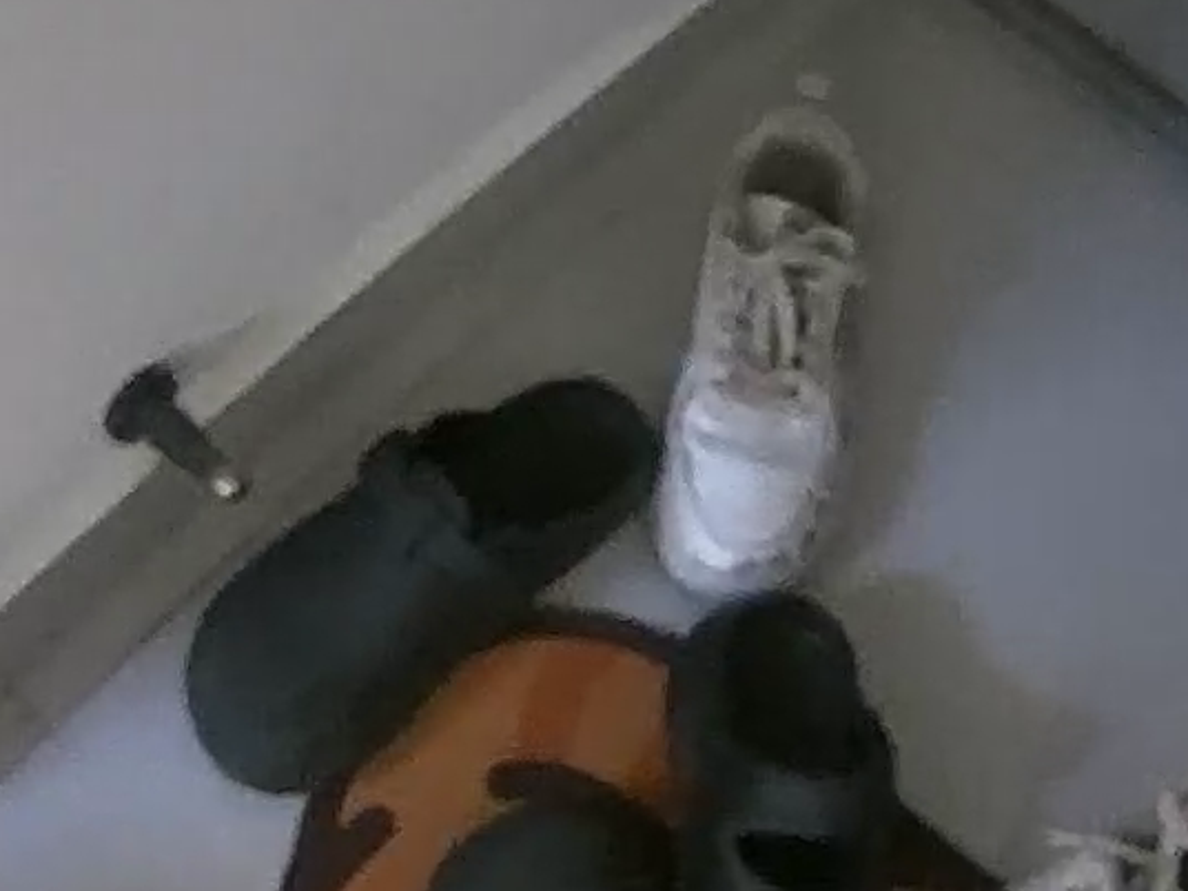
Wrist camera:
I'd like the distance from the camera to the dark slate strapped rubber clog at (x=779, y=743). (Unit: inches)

Around 30.3 in

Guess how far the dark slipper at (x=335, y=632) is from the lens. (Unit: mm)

Around 783 mm

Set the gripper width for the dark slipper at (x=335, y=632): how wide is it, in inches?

Around 4.0 in

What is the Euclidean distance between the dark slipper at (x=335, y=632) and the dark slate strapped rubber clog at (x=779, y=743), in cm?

Around 21.8 cm

